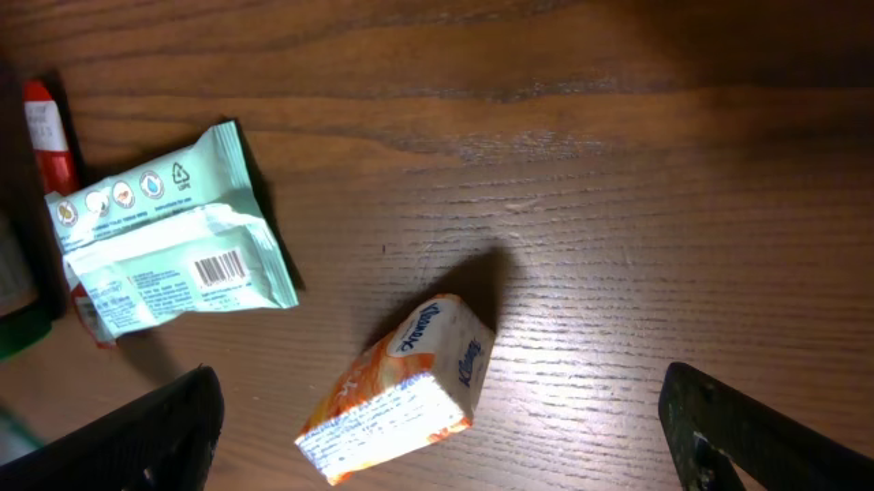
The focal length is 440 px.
Query: Does the right half of the photo contain more or less of the barcode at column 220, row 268 than the left half?
Result: Less.
Query: To grab the orange pocket tissue pack from the side while staying clear of the teal packet at column 171, row 253, approach from its left or right side, camera's view?
Result: Right.
Query: A horizontal line sweeps up the photo from the bottom edge. Which of the orange pocket tissue pack or the barcode does it touch first?
Result: The orange pocket tissue pack.
Query: Someone behind the camera is looking at the barcode. Which way should they turn their head to see the orange pocket tissue pack, right or left?
Result: Right.
